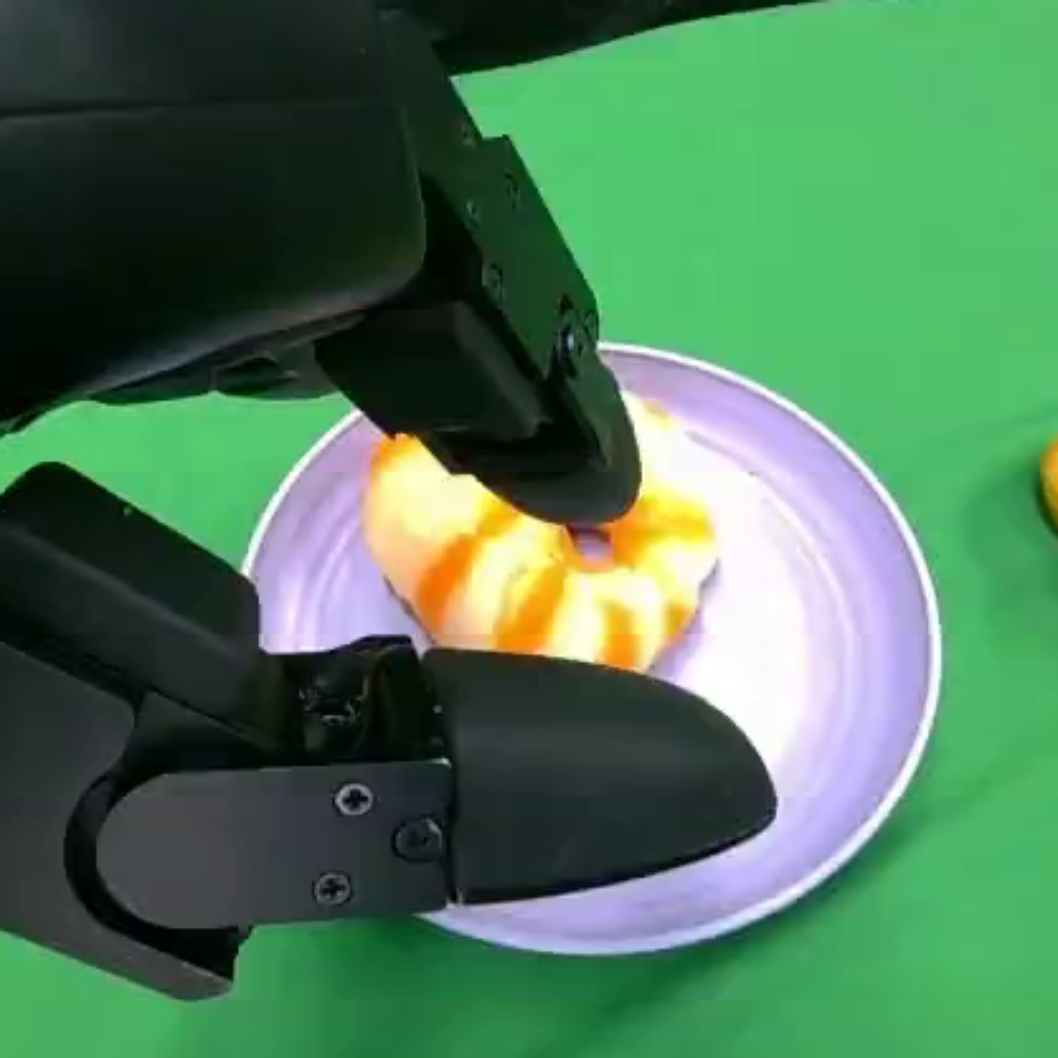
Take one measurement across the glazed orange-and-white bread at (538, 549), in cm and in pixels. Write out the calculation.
True size: about 9.3 cm
Endpoints: (386, 577), (708, 519)
Size in the image = sqrt((708 - 386)^2 + (577 - 519)^2) = 327 px
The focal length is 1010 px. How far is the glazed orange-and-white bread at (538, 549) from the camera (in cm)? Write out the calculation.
Distance from the camera = focal length * true size / size in the image = 1010 * 9.3 / 327 = 28.7 cm
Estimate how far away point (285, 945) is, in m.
0.266
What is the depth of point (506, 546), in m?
0.265
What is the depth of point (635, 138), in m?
0.441
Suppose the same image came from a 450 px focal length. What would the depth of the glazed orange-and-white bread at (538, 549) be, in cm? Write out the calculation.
Distance from the camera = focal length * true size / size in the image = 450 * 9.3 / 327 = 12.8 cm
